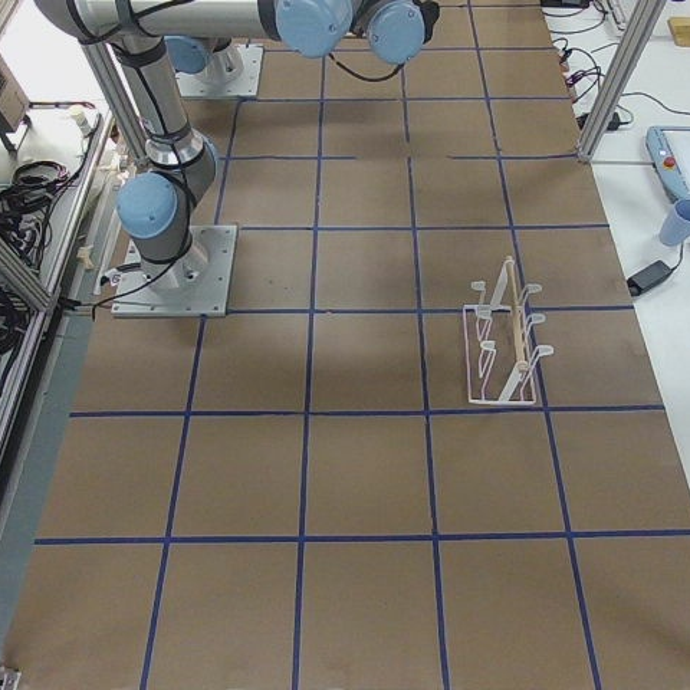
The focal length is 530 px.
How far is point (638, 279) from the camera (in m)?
1.29
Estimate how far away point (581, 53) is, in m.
1.76
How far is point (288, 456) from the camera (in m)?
1.02
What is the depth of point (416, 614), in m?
0.89
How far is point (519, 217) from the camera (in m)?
1.31
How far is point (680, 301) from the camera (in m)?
1.28
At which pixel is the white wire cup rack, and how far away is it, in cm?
(500, 355), 111.8 cm
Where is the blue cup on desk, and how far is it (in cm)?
(684, 216), 130.4 cm
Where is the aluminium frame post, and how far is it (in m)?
(638, 32), 1.106 m
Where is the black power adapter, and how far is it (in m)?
(640, 281), 1.286 m
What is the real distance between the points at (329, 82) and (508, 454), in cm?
118.9
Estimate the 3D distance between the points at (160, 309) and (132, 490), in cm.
39.4
